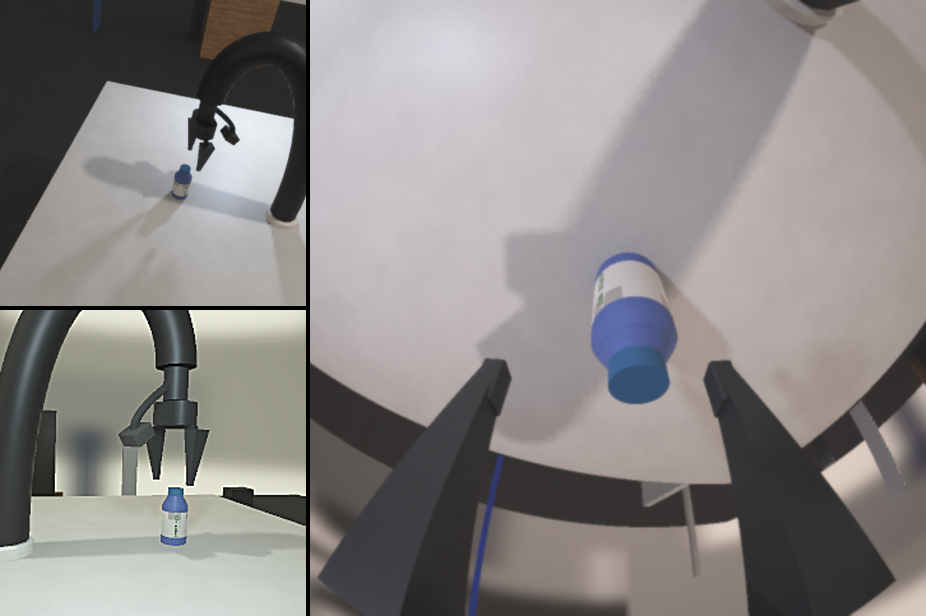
Seen from the camera, the bottle at (633, 329) lies at a depth of fourteen centimetres.
Between the point at (623, 327) and the point at (683, 224), the one lying at greater depth is the point at (683, 224).
Relative to the camera, the point at (877, 147) sits at a depth of fourteen centimetres.
The camera is separated from the point at (886, 177) by fifteen centimetres.
Checking the point at (538, 88) against the point at (472, 192), the farther from the camera turns out to be the point at (472, 192).
From the lens, the point at (687, 344) is about twenty-five centimetres away.
Going straight from the point at (886, 177) to the bottle at (633, 329) covers twenty-eight centimetres.
The segment joining the point at (623, 327) and the point at (877, 147) has a length of twenty-eight centimetres.
